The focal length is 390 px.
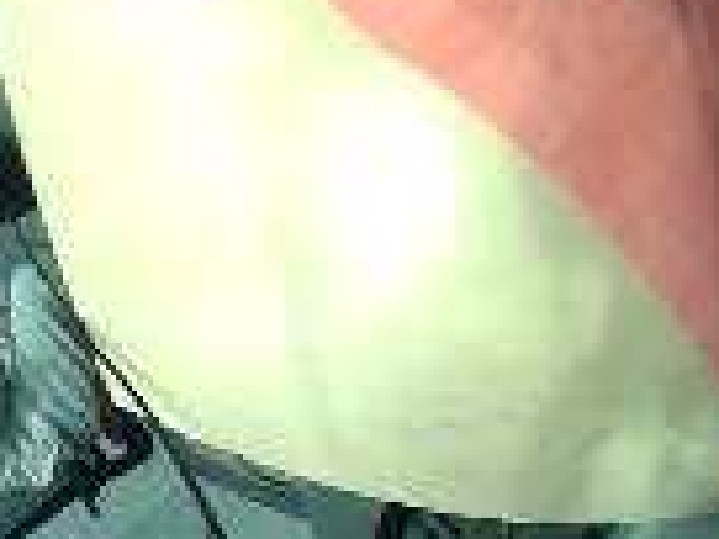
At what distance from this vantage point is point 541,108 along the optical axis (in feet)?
0.326

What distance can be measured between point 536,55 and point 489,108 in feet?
0.062

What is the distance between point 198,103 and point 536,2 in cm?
12.8

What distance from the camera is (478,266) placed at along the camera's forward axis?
0.435 feet

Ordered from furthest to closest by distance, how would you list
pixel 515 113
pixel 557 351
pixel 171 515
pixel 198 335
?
pixel 171 515, pixel 198 335, pixel 557 351, pixel 515 113

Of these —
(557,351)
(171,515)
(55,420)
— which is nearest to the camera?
(557,351)

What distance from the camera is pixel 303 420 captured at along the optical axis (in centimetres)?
19.7

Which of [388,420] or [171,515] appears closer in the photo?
[388,420]

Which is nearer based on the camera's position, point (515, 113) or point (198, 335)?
point (515, 113)

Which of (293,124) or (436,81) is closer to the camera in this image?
(436,81)

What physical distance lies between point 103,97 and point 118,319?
15.6 centimetres

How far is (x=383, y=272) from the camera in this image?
14.6 cm

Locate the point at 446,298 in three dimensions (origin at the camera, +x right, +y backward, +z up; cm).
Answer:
(3.0, -14.1, -1.0)

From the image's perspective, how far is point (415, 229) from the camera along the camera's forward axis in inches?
5.34

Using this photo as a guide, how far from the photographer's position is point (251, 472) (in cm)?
163.1

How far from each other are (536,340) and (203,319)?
0.506 feet

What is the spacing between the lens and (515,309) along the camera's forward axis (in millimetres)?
134

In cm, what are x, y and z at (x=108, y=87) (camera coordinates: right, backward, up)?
(-12.6, -16.1, 9.5)

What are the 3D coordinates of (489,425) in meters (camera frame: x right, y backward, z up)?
(0.052, -0.156, -0.060)

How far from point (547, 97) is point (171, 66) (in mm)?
143

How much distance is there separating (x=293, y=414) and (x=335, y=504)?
347 millimetres

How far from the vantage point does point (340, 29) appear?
0.375 ft

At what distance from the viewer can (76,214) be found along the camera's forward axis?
0.218 m
